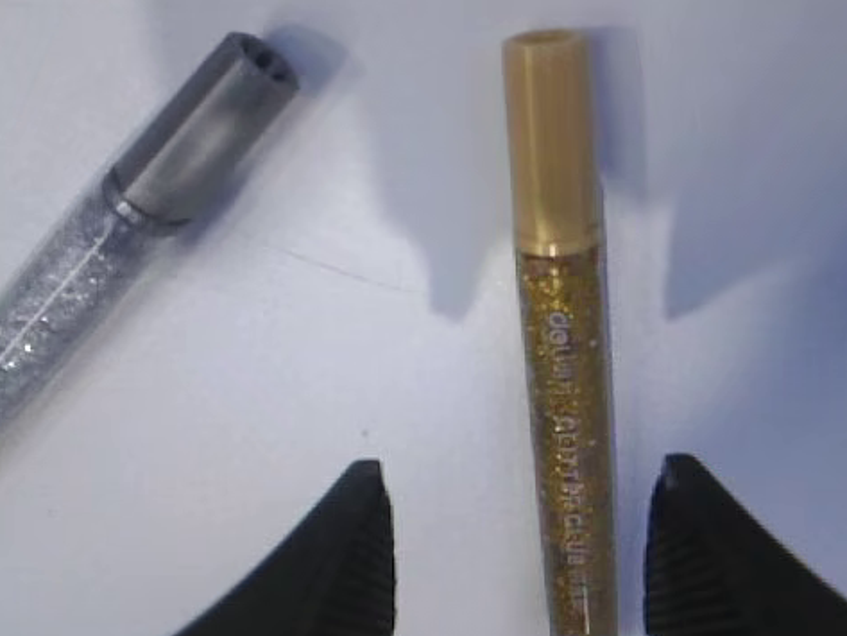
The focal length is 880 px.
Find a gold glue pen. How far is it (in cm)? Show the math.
Position in the image: (557, 387)
Endpoints: (526, 351), (610, 346)
Apparent size = √((610 - 526)² + (351 - 346)²) = 84 px
Actual size ≈ 1.5 cm
Depth = focal length · actual size / apparent size = 880 · 1.5 / 84 = 15.7 cm
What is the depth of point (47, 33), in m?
0.135
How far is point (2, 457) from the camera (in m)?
0.173
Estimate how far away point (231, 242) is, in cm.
15.0
